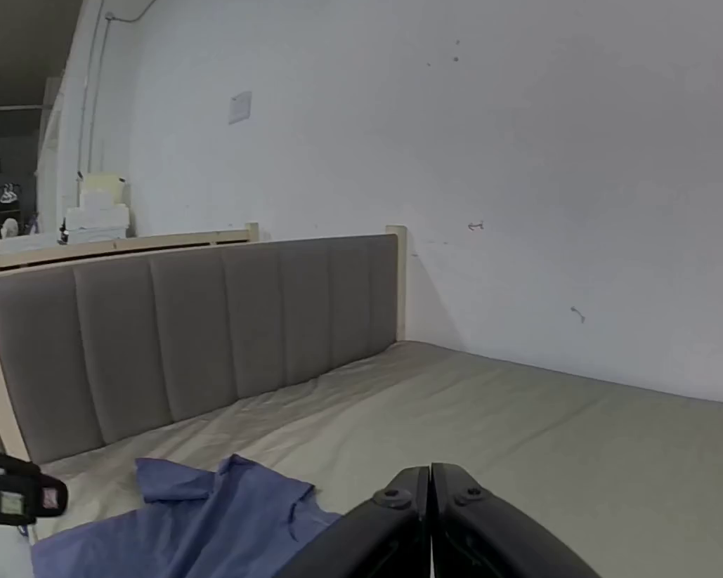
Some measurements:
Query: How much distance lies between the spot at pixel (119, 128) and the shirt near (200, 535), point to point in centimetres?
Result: Around 454 cm
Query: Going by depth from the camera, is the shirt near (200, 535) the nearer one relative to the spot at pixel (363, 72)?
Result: Yes
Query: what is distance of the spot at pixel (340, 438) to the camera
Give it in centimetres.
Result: Around 74 cm
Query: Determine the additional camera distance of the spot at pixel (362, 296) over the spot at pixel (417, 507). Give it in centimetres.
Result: Around 111 cm
